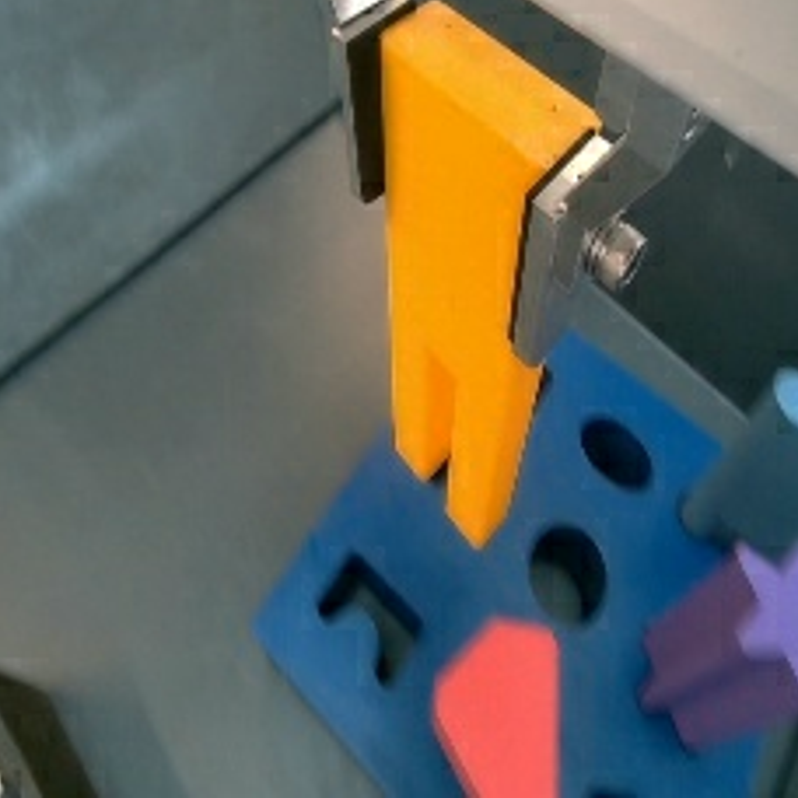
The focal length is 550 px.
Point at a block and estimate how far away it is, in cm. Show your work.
Pixel: (498, 701)
Opposite edges: (435, 708), (558, 708)
Apparent size = 558 - 435 = 123 px
Real size: about 5.0 cm
Depth = focal length * real size / apparent size = 550 * 5.0 / 123 = 22.4 cm
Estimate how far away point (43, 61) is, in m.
0.398
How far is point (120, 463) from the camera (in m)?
0.367
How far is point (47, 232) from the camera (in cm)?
39.8
